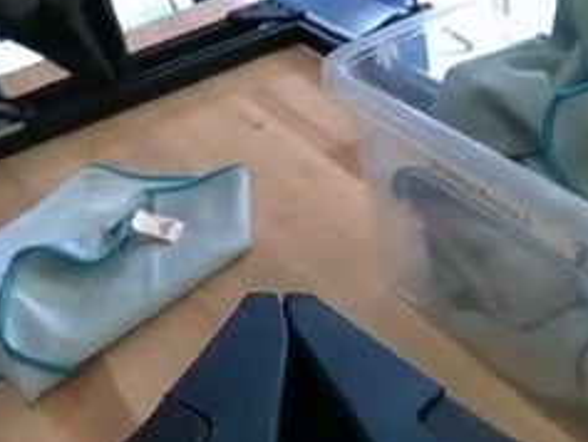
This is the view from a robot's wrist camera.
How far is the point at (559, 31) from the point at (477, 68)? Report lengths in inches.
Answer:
2.0 in.
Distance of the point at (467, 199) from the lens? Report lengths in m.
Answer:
0.379 m.
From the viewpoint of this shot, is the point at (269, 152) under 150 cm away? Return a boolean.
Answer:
True
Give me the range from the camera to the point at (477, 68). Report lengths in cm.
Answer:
44.0 cm.
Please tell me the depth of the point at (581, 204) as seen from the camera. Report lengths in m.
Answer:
0.310 m.
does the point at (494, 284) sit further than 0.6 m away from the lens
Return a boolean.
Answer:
False
